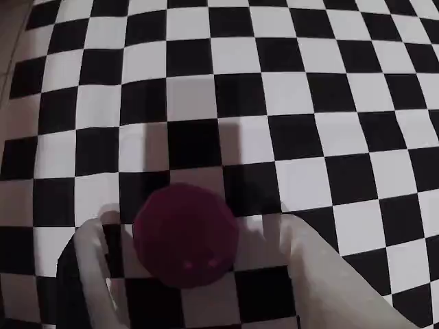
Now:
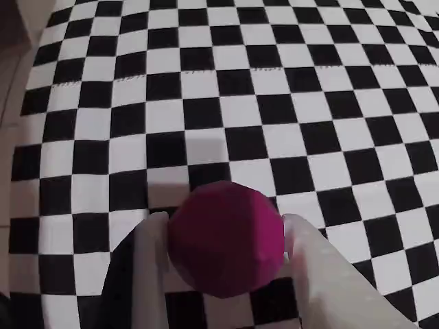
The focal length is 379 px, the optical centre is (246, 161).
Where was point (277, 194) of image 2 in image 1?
[314, 111]
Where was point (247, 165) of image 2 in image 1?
[281, 78]
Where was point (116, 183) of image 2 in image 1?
[129, 94]
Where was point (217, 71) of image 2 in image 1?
out of view
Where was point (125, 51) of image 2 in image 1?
out of view
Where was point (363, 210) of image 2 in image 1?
[406, 138]
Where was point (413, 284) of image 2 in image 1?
out of view
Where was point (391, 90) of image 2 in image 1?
[428, 22]
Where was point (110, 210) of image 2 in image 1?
[121, 124]
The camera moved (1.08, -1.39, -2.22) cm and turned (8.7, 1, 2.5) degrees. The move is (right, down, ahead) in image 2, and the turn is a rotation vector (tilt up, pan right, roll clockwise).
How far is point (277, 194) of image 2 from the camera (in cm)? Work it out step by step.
Same point in image 1: (314, 111)
Lens distortion: small
Without the rotation = (314, 111) rotated by (-8.7, -1, -2.5) degrees = (306, 166)
Disparity in x = 306 - 277 = 29 px
Pixels from centre = 306 - 246 = 60 px
Depth = (focal length * move right - pixels from centre * move ahead) / disparity = (379 * 1.08 - 60 * (-2.22)) / 29 = (409.32 - (-133.2)) / 29 = 542.52 / 29 = 18.7 cm
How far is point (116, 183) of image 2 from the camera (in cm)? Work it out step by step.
Same point in image 1: (129, 94)
Lens distortion: too large to triangulate
Estimated depth ~ 17.6 cm
